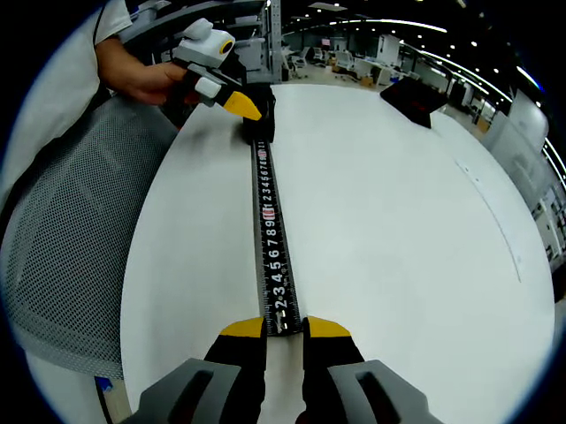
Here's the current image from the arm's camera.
In the comparison between point x=279, y=206 and point x=325, y=108, the closer to the camera is point x=279, y=206.
In the comparison between point x=225, y=316 and point x=325, y=167, the closer to the camera is point x=225, y=316.
In the comparison between point x=201, y=291 and point x=281, y=191, the closer to the camera is point x=201, y=291.
